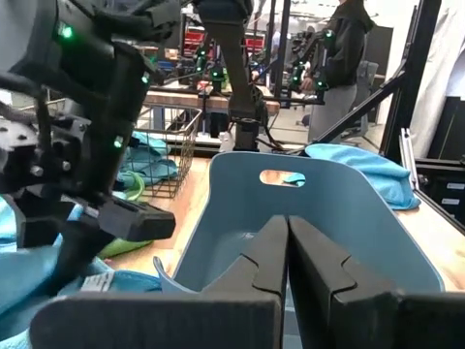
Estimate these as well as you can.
Question: Forward gap along the tool axis between gripper tips and the white tag at (98, 282) in cm?
Answer: Close to 13 cm.

Question: left or right of the gripper, the white tag at (98, 282)?
Answer: Easy: left.

